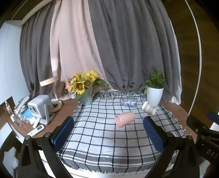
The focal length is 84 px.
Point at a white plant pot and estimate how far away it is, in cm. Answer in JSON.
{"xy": [154, 95], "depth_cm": 54.6}
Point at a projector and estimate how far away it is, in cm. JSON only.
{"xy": [40, 108], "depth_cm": 40.0}
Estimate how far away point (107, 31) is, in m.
0.52
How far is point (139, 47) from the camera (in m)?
0.54
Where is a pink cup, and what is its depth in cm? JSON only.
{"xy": [124, 118], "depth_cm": 42.3}
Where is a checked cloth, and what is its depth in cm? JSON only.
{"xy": [104, 144], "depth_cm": 34.4}
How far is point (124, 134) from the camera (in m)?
0.39
